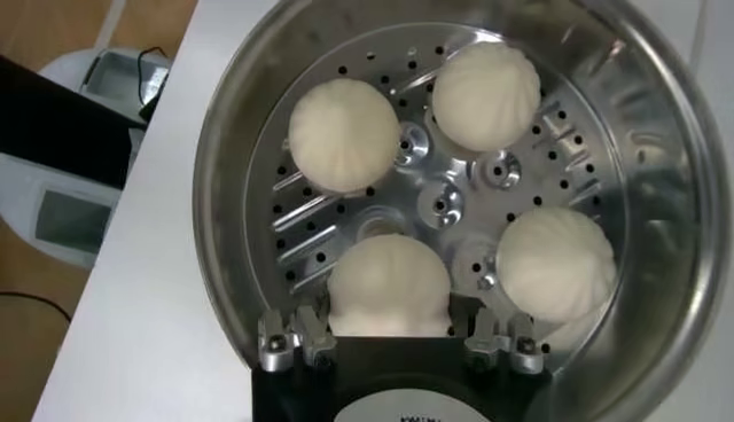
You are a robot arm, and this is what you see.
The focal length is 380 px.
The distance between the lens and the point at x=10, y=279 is 46.7 in.
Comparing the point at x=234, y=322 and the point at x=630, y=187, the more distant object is the point at x=630, y=187.
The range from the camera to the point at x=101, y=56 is 38.5 in.
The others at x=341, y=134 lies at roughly 9.2 in from the camera.
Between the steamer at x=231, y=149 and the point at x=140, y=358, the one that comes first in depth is the steamer at x=231, y=149.
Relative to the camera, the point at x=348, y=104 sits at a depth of 9.3 in.
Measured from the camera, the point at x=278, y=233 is 10.5 in away.
